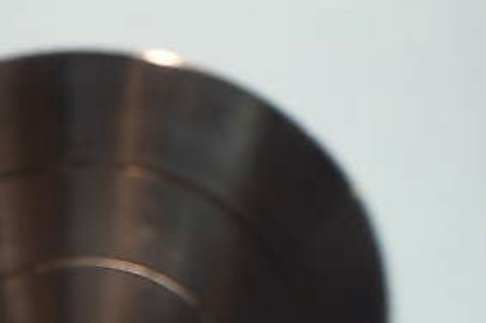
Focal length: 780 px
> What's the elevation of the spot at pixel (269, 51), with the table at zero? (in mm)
0 mm
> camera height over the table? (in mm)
168 mm
